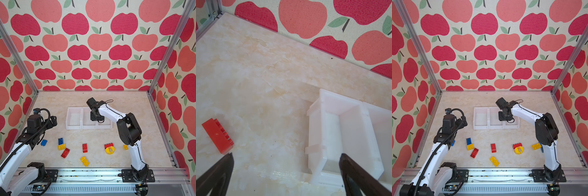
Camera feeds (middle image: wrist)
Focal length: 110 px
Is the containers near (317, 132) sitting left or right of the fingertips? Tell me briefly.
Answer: Right, I think.
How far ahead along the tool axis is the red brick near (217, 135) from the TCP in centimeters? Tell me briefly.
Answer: Roughly 9.0 centimeters.
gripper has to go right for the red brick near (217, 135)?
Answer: no
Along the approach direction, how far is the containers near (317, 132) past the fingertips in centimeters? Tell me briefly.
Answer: Around 11.3 centimeters to go.
